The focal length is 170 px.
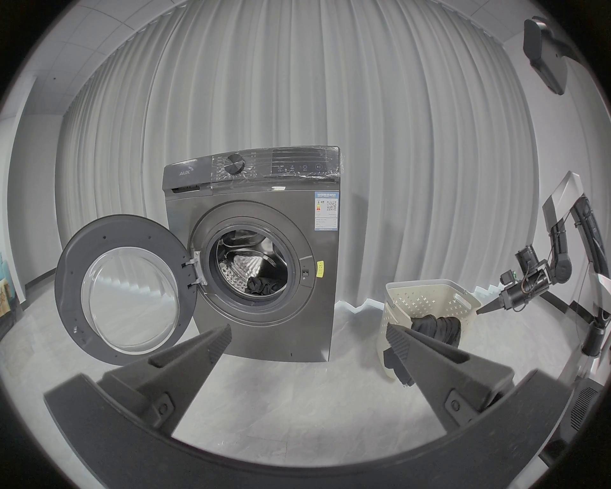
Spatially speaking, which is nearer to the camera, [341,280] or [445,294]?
[445,294]

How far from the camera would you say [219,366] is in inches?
23.50

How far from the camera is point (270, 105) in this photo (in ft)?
2.579

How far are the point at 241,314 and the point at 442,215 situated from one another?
3.986ft

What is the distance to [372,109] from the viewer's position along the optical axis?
0.681 meters

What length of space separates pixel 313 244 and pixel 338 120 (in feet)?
2.346

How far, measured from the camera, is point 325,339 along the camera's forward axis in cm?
59.5

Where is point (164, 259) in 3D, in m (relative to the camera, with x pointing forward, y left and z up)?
(0.407, 0.425, -0.048)

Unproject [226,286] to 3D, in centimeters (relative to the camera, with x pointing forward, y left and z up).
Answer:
(60.2, 30.8, -16.7)

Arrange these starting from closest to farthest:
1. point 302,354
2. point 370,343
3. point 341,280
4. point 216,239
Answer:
point 216,239 < point 302,354 < point 370,343 < point 341,280

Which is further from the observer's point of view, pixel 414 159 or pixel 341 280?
pixel 341 280

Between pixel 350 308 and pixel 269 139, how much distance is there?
1.165 m

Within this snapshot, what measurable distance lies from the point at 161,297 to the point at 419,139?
4.424 ft

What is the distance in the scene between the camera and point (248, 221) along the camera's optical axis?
0.484m

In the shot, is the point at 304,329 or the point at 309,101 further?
the point at 309,101

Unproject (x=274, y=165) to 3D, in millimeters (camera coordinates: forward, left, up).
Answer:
(425, 84, 218)

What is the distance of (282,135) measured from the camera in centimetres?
83.1

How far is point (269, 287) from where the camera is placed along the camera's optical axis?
69.7cm

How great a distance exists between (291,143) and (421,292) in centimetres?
99.3

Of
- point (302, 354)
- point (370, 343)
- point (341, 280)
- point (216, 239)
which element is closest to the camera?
point (216, 239)

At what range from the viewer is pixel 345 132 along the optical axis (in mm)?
785

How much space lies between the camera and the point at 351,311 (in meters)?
1.009

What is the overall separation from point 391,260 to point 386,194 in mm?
392
